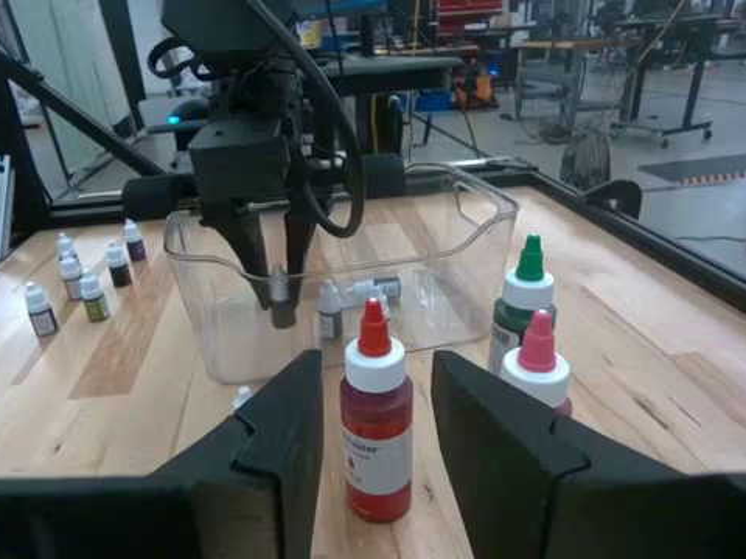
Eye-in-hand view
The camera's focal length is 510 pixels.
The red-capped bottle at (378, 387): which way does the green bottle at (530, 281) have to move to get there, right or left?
left
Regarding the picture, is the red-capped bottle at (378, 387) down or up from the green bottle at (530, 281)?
down
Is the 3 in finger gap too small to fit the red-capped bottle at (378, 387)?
no
